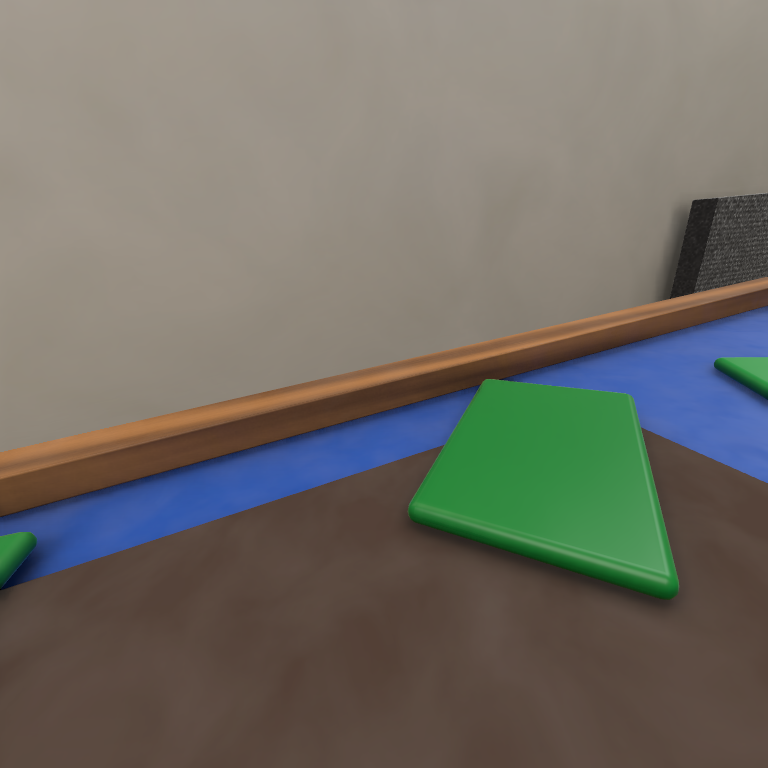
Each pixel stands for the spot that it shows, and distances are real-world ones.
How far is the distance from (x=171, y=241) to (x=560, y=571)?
2.249 feet

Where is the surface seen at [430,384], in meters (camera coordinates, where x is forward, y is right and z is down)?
(0.309, 0.040, 0.000)

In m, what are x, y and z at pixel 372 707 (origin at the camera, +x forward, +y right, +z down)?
(0.113, -0.004, 0.102)

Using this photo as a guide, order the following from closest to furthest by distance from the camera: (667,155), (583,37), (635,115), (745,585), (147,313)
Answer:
(745,585)
(147,313)
(583,37)
(635,115)
(667,155)

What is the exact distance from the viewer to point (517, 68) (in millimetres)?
710

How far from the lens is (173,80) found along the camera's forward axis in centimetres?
52.3

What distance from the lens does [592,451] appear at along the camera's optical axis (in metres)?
0.202

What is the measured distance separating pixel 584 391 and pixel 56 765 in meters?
0.317

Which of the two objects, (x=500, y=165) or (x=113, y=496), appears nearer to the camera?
(x=113, y=496)

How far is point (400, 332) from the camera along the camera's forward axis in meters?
0.809

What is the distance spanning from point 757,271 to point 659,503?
1.454 metres

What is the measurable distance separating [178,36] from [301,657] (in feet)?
2.473

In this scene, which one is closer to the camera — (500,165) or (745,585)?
(745,585)

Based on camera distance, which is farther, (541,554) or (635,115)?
(635,115)

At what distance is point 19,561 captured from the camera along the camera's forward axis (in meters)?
0.174

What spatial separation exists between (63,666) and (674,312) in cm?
56.1

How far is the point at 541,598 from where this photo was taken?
0.140m

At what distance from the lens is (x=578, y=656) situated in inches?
4.75

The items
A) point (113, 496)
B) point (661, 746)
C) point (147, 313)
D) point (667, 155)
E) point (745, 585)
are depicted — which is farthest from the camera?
point (667, 155)

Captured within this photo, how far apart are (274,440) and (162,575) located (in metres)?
0.116

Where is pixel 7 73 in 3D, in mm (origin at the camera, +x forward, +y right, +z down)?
(460, -486, -401)

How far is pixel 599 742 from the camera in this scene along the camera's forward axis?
101mm

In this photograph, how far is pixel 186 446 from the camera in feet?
0.807
